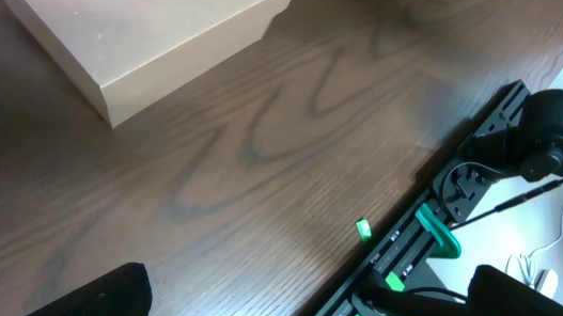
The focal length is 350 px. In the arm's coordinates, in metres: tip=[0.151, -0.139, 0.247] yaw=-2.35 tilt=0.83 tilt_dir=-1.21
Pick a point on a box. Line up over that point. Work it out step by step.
Box: at (136, 28)
Spot straight below the gripper: (189, 264)
Error right in the picture ~ -0.066 m
Error up in the picture ~ 0.164 m
Picture right, in the arm's axes = (cos(yaw), sin(yaw)) = (cos(-2.35), sin(-2.35)) = (-0.703, -0.711)
Picture up, in the arm's axes = (-sin(yaw), cos(yaw)) = (0.711, -0.703)
Move = error right * picture right + error up * picture up = -0.066 * (-0.703, -0.711) + 0.164 * (0.711, -0.703) = (0.163, -0.068) m
Target = tip + move = (0.151, -0.139) + (0.163, -0.068) = (0.314, -0.207) m
Length of the move = sqrt(0.163**2 + (-0.068)**2) = 0.177 m
Lined up before moving (within 0.02 m)? 0.177 >= 0.02, so no
